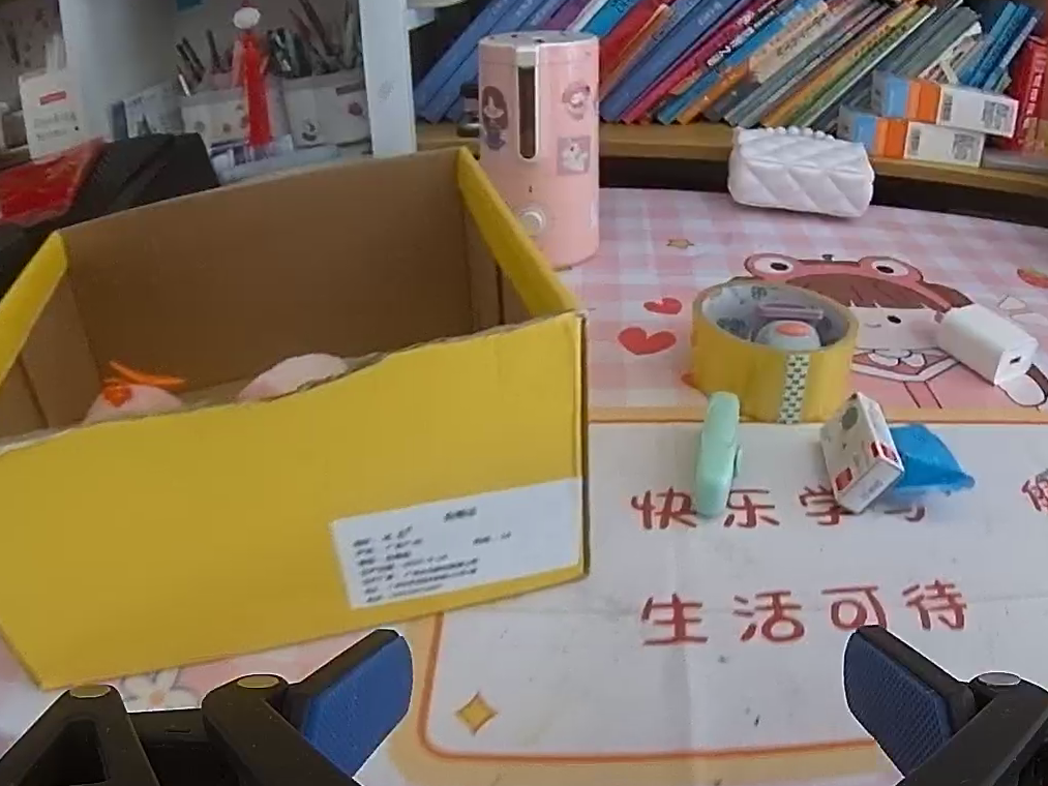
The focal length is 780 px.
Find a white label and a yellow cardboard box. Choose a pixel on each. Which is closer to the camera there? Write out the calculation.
White label: at (453, 553), depth ≈ 27.0 cm
Yellow cardboard box: at (267, 505), depth ≈ 22.7 cm
Compare the depths: 22.7 < 27.0
Closer to the camera: yellow cardboard box
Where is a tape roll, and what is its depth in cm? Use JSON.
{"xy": [774, 350], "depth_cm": 37.1}
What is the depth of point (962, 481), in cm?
32.8
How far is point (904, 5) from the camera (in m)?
0.64
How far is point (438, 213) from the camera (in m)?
0.40
